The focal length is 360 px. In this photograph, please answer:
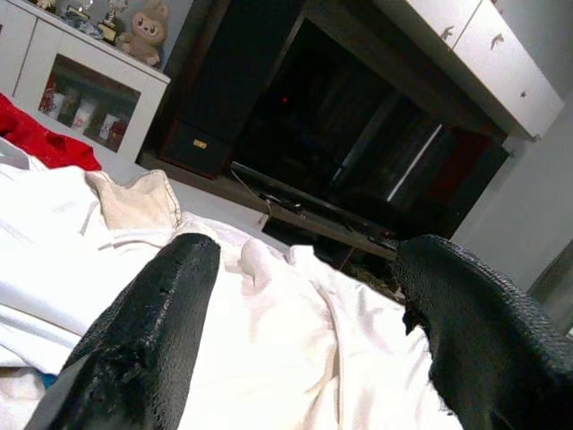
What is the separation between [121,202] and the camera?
1.524 feet

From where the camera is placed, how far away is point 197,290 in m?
0.087

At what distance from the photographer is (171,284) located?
0.072m

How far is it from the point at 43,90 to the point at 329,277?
3.359ft

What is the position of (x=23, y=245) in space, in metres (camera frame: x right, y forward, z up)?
(-0.160, 0.219, -0.020)

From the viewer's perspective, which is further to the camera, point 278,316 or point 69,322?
point 278,316

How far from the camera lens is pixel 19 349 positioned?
198 mm

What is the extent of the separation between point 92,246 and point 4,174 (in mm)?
90

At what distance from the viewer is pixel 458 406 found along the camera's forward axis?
76 mm

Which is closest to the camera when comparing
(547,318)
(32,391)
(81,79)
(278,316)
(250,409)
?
(547,318)

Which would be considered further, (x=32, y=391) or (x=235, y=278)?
(x=235, y=278)

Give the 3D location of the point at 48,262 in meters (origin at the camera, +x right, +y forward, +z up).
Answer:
(-0.149, 0.226, -0.032)

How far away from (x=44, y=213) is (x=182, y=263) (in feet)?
0.732

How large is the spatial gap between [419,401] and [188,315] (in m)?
0.481

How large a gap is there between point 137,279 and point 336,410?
0.956 feet

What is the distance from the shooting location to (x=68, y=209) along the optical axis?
0.315 metres

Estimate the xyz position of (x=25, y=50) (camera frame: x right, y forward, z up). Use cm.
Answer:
(-74.2, 102.5, 46.1)

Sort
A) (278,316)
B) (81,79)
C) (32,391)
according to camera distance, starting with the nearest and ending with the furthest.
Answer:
(32,391) < (278,316) < (81,79)

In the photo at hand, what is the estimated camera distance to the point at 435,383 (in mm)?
87

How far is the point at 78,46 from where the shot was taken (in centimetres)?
107.1

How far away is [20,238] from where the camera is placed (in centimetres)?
22.0

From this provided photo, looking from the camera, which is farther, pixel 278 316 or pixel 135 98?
pixel 135 98

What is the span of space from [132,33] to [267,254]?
1.271 meters
